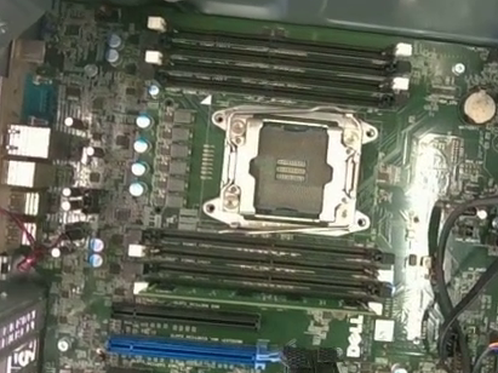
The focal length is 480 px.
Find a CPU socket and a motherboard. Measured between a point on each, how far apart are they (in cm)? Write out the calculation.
CPU socket: at (292, 161), depth ≈ 29.5 cm
Motherboard: at (255, 171), depth ≈ 29.4 cm
Gap across the image ≈ 2.4 cm
Depth gap = 29.5 - 29.4 = 0.1 cm
Distance = sqrt(gap across the image^2 + depth gap^2) = sqrt(2.4^2 + 0.1^2) = 2.4 cm
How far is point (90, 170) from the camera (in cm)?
29.4
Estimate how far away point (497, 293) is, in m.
0.30
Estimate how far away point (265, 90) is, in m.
0.30
